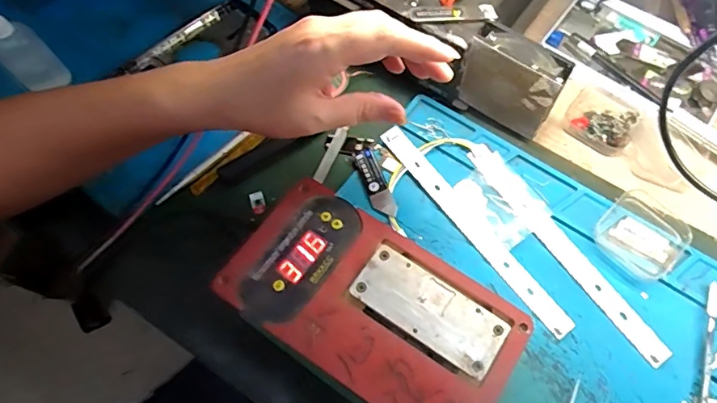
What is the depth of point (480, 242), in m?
0.40
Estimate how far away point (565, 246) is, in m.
0.39
